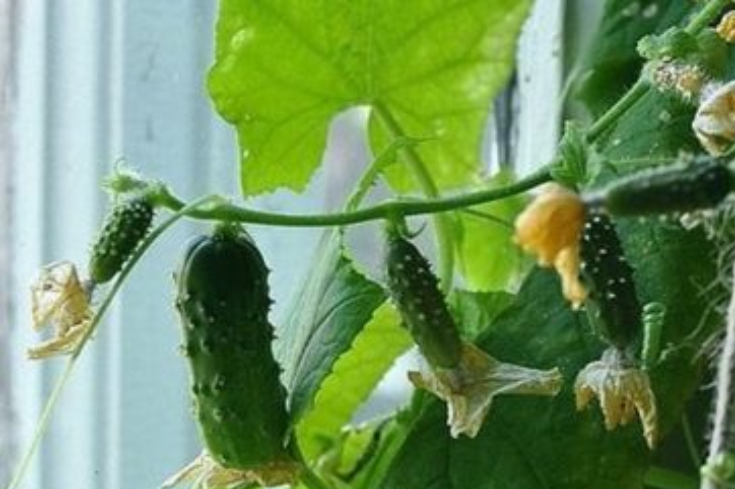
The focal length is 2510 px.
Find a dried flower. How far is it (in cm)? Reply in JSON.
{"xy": [482, 386], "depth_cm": 66.2}
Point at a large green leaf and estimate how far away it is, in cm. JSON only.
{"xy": [537, 453], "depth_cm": 67.4}
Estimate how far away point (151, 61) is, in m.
0.849
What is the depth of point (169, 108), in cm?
85.6
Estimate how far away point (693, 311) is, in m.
0.678
